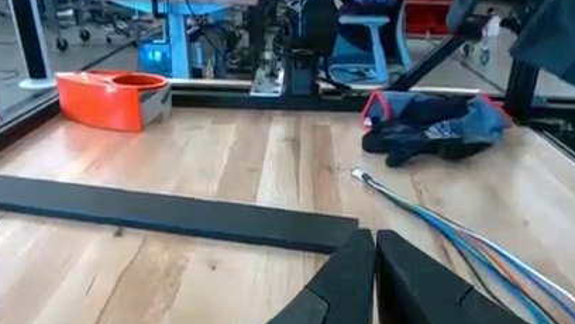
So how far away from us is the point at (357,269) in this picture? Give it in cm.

Approx. 7.9 cm

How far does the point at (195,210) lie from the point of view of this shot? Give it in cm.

Approx. 44.8 cm

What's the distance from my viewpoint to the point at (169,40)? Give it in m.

Approx. 2.439 m

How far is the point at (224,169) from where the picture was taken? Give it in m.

Approx. 0.549 m

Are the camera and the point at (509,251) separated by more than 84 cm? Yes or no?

No

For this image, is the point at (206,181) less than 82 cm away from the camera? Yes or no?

Yes

